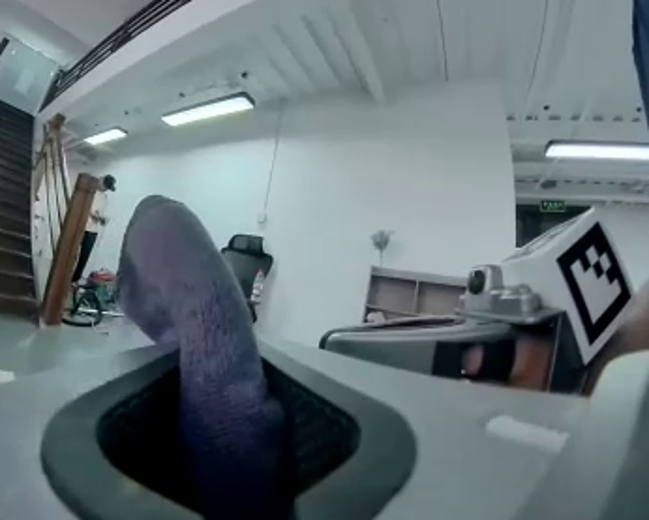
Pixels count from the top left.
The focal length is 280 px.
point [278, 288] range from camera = 236.1 cm
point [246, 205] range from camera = 258.9 cm
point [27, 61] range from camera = 296.1 cm
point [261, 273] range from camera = 209.2 cm
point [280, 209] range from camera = 246.2 cm
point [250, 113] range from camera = 274.0 cm
